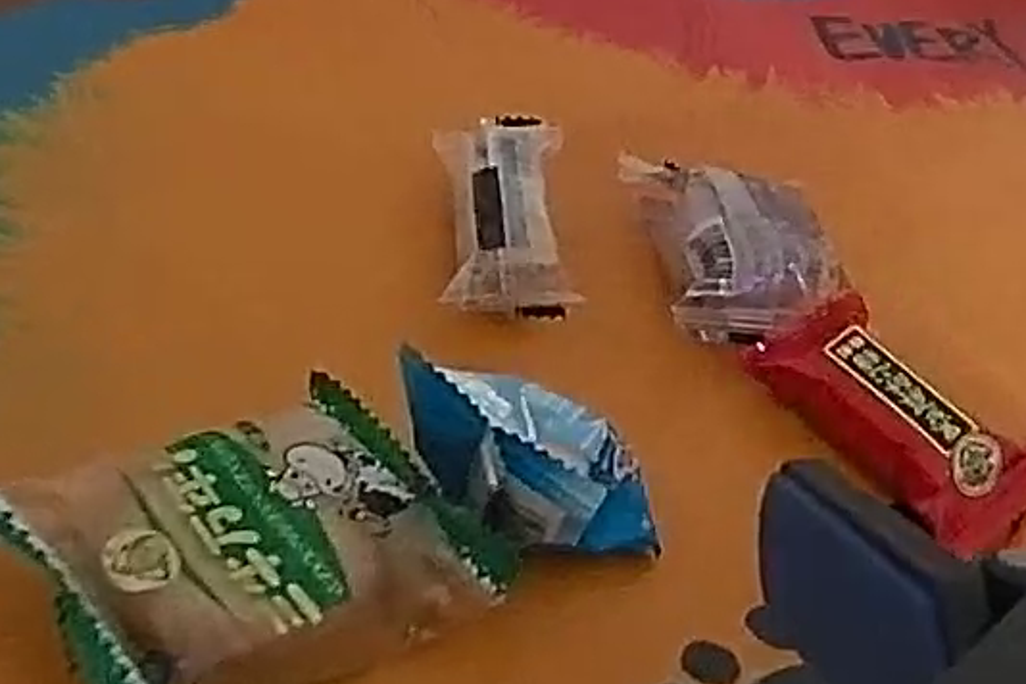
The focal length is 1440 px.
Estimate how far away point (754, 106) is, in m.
0.42
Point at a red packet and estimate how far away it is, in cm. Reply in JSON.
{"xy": [900, 406], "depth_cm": 29.2}
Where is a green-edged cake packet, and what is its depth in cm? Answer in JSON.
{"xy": [246, 560], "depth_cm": 23.0}
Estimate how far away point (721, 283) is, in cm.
31.8
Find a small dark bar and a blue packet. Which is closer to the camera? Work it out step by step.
Small dark bar: at (506, 214), depth ≈ 32.5 cm
Blue packet: at (525, 464), depth ≈ 24.4 cm
Depths: 24.4 < 32.5
Closer to the camera: blue packet
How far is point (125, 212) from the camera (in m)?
0.33
